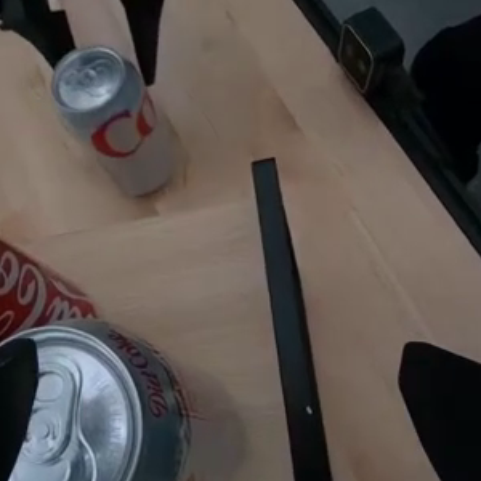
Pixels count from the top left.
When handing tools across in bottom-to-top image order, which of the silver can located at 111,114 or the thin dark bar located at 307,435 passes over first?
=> the thin dark bar
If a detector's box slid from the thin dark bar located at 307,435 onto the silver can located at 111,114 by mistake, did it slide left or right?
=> left
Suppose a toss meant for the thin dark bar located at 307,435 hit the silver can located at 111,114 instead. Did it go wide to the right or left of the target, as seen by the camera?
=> left
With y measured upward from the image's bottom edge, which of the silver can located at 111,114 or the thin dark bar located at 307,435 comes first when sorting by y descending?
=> the silver can
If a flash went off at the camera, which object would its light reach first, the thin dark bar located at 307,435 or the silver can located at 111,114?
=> the thin dark bar
